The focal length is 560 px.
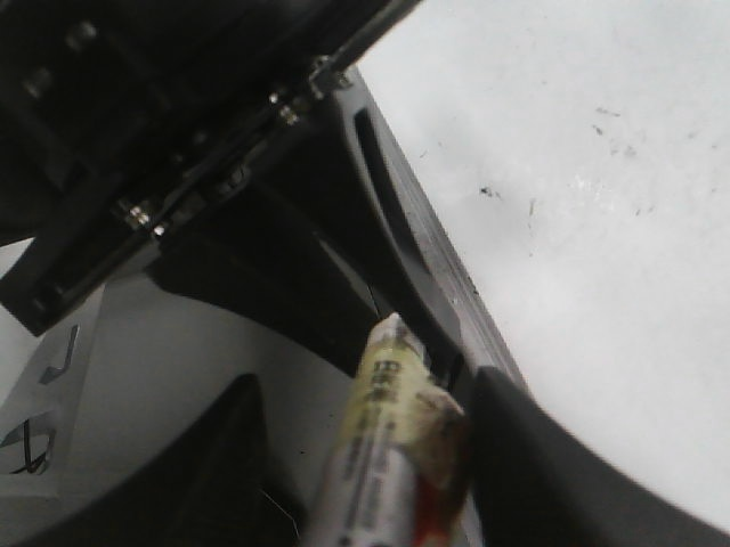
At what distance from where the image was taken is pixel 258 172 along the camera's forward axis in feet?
0.422

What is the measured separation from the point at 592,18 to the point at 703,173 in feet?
0.304

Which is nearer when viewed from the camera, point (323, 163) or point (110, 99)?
point (110, 99)

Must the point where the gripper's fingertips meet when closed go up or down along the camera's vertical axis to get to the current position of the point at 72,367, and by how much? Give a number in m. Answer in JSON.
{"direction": "down", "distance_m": 0.060}

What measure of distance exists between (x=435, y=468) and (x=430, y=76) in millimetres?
263

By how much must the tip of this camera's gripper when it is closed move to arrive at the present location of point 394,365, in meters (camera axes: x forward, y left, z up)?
(0.001, -0.005, 0.010)

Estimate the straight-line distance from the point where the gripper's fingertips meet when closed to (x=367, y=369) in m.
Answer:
0.009

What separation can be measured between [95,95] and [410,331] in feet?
0.273

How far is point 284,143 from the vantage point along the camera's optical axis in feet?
0.414

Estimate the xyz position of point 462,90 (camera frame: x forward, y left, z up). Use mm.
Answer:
(301, -50, 92)

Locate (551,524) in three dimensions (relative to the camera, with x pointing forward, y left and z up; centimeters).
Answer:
(7.1, -2.3, -3.3)

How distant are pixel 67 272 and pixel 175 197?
4.0 centimetres

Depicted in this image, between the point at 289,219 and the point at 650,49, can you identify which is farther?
the point at 650,49

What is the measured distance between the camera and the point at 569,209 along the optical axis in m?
0.243

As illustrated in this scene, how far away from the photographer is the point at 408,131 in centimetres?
32.2

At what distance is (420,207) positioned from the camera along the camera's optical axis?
0.302 metres

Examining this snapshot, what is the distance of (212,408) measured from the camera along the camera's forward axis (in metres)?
0.094

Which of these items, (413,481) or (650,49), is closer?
(413,481)

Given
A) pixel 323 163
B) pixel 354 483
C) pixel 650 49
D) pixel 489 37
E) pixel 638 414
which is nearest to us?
pixel 354 483

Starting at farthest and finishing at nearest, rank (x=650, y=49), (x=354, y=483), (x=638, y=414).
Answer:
(x=650, y=49)
(x=638, y=414)
(x=354, y=483)

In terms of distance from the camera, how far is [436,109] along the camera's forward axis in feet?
1.020

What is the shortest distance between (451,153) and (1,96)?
0.729 ft

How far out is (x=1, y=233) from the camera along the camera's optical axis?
0.159 m

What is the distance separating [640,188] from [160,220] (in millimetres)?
184

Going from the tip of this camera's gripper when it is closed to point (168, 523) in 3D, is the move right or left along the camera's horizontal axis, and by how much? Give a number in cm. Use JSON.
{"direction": "left", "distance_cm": 2.4}

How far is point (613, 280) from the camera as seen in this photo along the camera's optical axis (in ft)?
0.736

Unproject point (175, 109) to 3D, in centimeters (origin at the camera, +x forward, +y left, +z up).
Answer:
(10.9, 3.8, 3.0)
